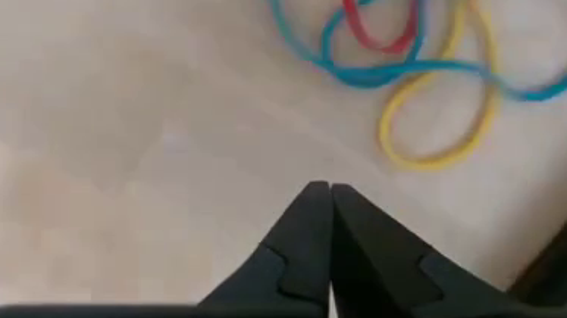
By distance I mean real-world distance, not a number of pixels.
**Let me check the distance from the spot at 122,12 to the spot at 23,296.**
~4.0 inches

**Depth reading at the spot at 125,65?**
~5.5 inches

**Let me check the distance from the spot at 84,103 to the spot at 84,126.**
~0.3 inches

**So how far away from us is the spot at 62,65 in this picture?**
~5.4 inches

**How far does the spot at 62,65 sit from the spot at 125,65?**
~0.7 inches

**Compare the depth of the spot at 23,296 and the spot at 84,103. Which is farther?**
the spot at 23,296

